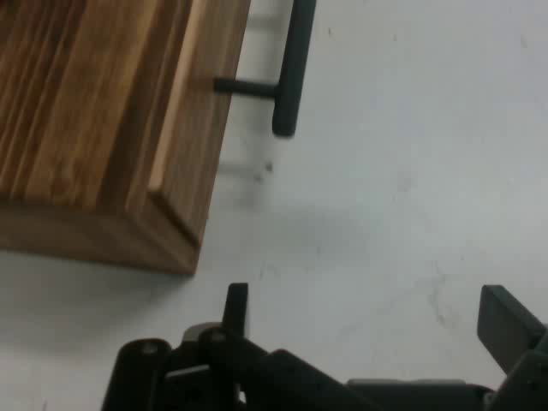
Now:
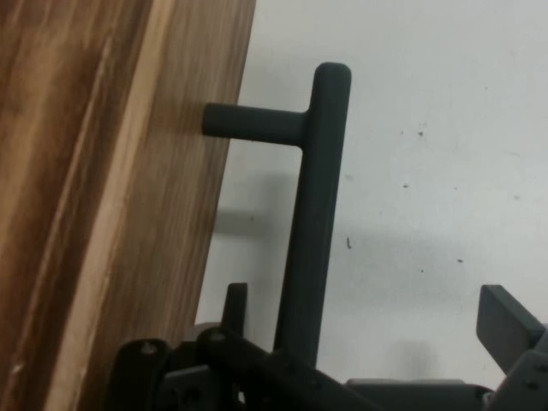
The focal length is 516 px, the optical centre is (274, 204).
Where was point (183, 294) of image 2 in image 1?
[232, 40]
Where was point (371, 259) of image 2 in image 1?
[341, 47]
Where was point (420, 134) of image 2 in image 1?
out of view
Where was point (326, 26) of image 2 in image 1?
out of view
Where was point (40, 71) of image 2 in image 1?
out of view
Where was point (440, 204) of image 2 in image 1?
[383, 16]
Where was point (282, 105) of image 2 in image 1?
out of view
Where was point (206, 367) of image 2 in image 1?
on the gripper
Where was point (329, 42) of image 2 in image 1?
out of view
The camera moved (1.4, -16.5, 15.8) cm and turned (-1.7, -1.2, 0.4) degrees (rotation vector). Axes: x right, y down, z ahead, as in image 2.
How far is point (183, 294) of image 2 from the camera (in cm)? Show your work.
Match in image 1: (232, 40)
Lens distortion: small
Corrected for the turn = (232, 40) rotated by (1.7, 1.2, -0.4) degrees = (241, 24)
Parallax in y = 24 - 294 = -270 px
Pixels from centre = 24 - 204 = -180 px
Depth = (focal length * move down - pixels from centre * move ahead) / parallax = (516 * (-16.5) - (-180) * 15.8) / (-270) = (-8514 - (-2844)) / (-270) = -5670 / (-270) = 21.0 cm
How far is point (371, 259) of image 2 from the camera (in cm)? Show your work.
Match in image 1: (341, 47)
Lens distortion: small
Corrected for the turn = (341, 47) rotated by (1.7, 1.2, -0.4) degrees = (352, 29)
Parallax in y = 29 - 259 = -230 px
Pixels from centre = 29 - 204 = -175 px
Depth = (focal length * move down - pixels from centre * move ahead) / parallax = (516 * (-16.5) - (-175) * 15.8) / (-230) = (-8514 - (-2765)) / (-230) = -5749 / (-230) = 25.0 cm
